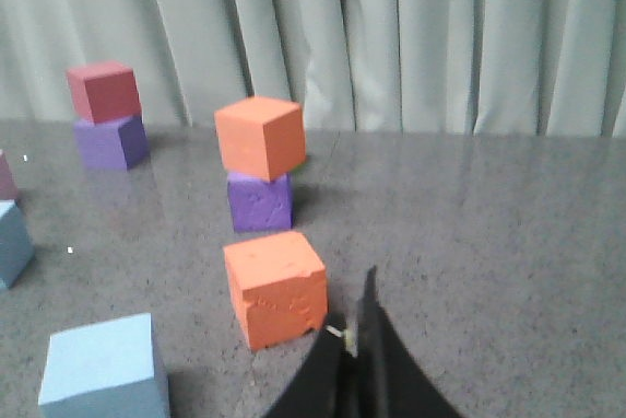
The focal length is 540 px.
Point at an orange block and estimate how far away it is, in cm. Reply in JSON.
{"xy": [278, 282], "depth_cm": 38.1}
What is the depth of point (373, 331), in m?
0.10
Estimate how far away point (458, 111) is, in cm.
77.1
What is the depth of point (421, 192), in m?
0.62
